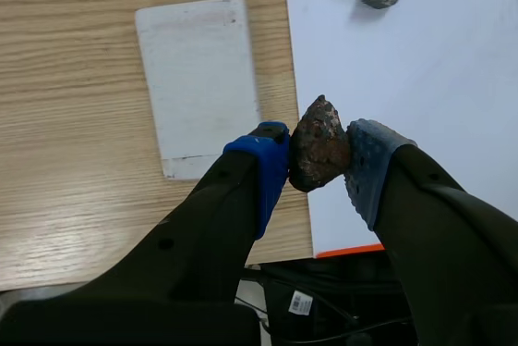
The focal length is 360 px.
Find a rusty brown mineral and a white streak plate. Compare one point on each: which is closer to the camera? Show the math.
Rusty brown mineral: at (319, 144), depth ≈ 12.0 cm
White streak plate: at (198, 83), depth ≈ 20.0 cm
Compare the depths: 12.0 < 20.0
Closer: rusty brown mineral
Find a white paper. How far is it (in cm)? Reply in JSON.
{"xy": [448, 65], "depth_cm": 21.6}
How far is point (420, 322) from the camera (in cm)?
9.5
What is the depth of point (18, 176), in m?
0.22
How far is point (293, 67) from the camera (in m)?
0.21
